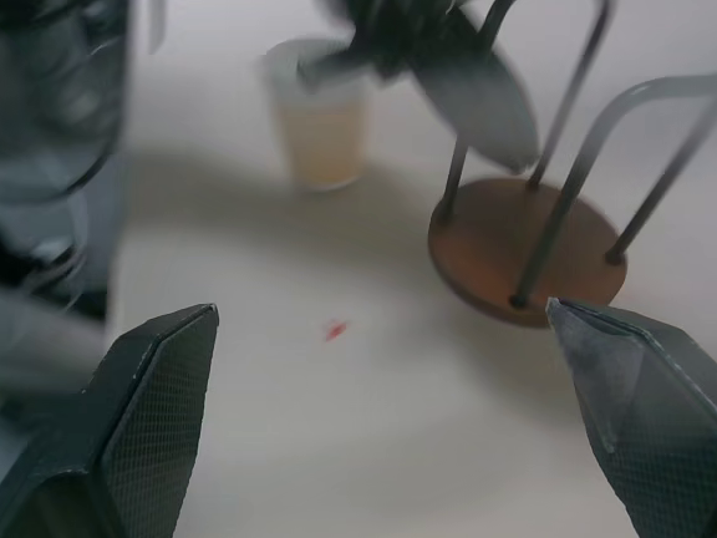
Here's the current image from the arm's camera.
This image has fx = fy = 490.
Is the spot at [148, 513] farther from the camera than the spot at [347, 127], or is it the other way around? Reply in plain English.
Answer: The spot at [347, 127] lies farther out.
Does the spot at [613, 421] or the spot at [120, 233] sit farther from the camera? Reply in plain English.
Answer: The spot at [120, 233], by depth.
Find the depth of the spot at [121, 270]. Report lengths in millimetres. Reply in plain English.
Answer: 316 mm or so.
I need the actual distance from the spot at [347, 127] to the spot at [120, 233], not the on-screen one. Report lengths in millimetres. Reply in plain English.
Answer: About 173 mm, straight-line.
I'd like the distance from the camera to the spot at [140, 243]. Report lengths in millimetres. Reply in plain English.
Answer: Approximately 327 mm.
